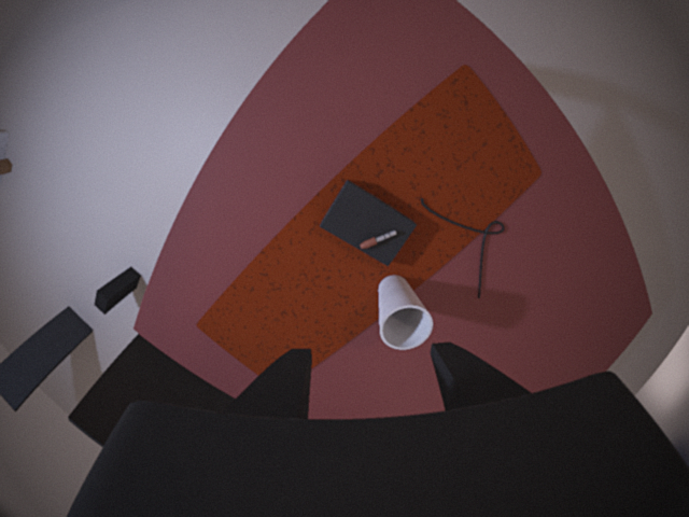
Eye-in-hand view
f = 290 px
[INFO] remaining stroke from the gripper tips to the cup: 25.9 centimeters.
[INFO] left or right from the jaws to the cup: Right.
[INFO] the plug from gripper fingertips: 29.2 centimeters.
